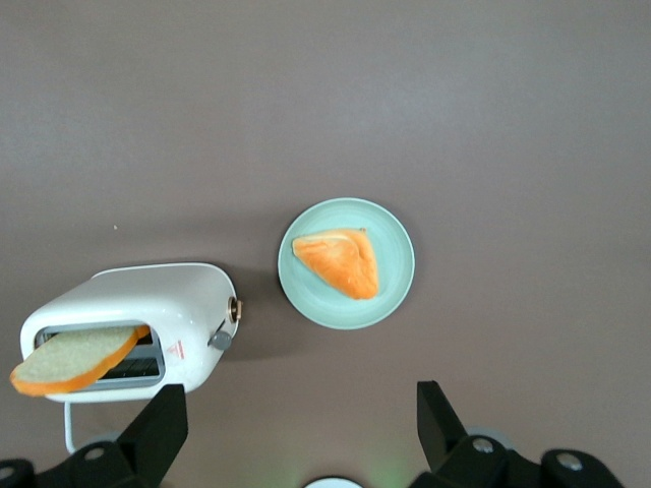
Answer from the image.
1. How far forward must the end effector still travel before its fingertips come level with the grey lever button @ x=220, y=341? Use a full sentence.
The forward distance from the fingertips along the gripper's axis to the grey lever button @ x=220, y=341 is 30.9 centimeters.
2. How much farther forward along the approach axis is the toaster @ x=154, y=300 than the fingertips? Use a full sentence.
Along where the gripper points, the separation between its tips and the toaster @ x=154, y=300 is 29.7 centimeters.
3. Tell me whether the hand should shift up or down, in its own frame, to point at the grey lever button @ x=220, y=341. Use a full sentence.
In the gripper frame, pointing straight at the grey lever button @ x=220, y=341 requires the gripper to move down.
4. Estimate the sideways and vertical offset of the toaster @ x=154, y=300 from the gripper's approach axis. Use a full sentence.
The alignment correction needed for the toaster @ x=154, y=300 in the tool frame is 19.8 centimeters left and 5.0 centimeters down.
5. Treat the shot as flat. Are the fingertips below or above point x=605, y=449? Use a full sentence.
In the shot, the fingertips are above point x=605, y=449.
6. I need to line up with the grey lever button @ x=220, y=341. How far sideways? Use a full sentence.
The horizontal offset in the image from the tool tip to the grey lever button @ x=220, y=341 is 12.5 centimeters left.
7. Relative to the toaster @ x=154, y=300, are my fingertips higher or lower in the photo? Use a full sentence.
The fingertips are lower in the photo.
